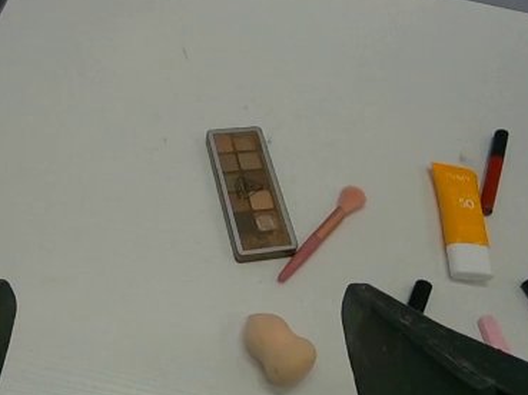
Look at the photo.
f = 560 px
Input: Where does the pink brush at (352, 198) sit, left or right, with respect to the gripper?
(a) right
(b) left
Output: a
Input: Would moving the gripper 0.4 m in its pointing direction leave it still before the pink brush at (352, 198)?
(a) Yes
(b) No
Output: b
